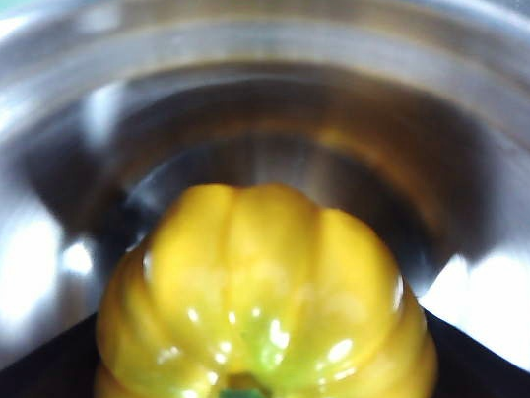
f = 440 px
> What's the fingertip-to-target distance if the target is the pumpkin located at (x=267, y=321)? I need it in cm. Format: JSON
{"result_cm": 5.1}
